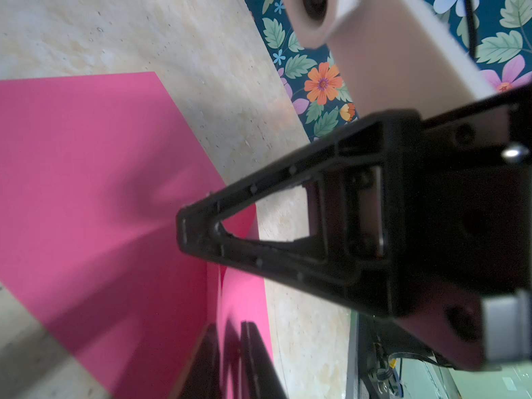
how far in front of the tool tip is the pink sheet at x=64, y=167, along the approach 3.8 centimeters
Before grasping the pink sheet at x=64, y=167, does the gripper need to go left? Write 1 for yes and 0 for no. 1
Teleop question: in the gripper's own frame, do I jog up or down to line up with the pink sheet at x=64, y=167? up
